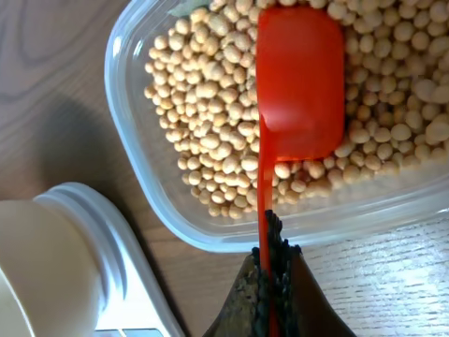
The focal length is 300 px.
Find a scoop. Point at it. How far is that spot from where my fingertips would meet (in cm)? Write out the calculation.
Where the fingertips would meet: pixel (265, 278), depth: about 9.5 cm
Scoop: pixel (300, 85), depth: about 10.5 cm
Forward = object depth - fingertip depth = 10.5 - 9.5 = 1.0 cm
Right of the fingertips: about 1.2 cm
Down from the fingertips: about -6.3 cm
Straight-line distance = sqrt(forward^2 + right^2 + down^2) = sqrt(1.0^2 + 1.2^2 + (-6.3)^2) = 6.5 cm
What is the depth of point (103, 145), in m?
0.280
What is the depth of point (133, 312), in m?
0.291
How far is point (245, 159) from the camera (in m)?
0.142
